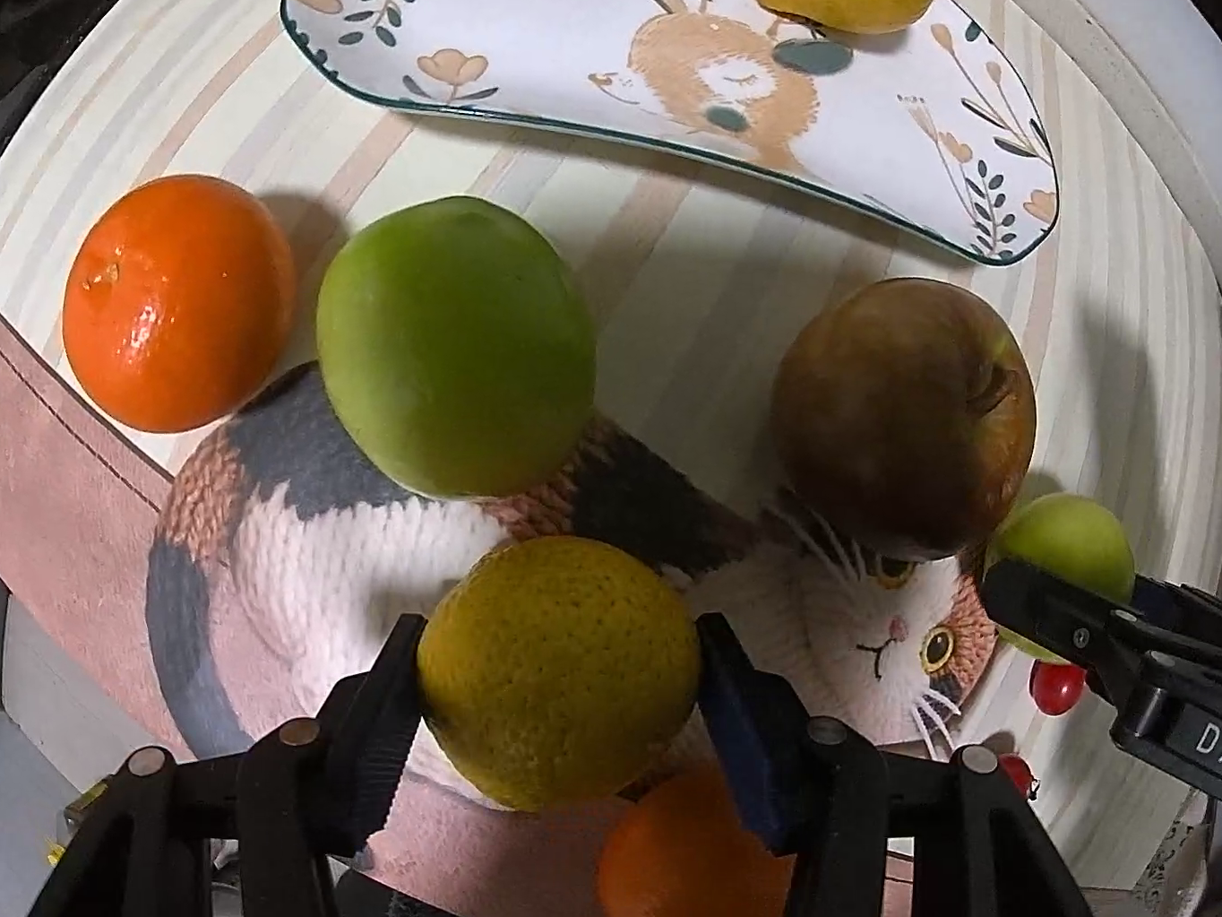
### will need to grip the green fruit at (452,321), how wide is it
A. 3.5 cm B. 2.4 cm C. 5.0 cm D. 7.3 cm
C. 5.0 cm

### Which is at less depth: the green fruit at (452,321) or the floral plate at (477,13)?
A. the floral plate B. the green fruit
B. the green fruit

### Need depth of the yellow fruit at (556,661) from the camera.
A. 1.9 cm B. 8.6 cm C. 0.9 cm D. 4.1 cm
B. 8.6 cm

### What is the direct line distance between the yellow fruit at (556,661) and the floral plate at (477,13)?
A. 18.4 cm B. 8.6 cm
A. 18.4 cm

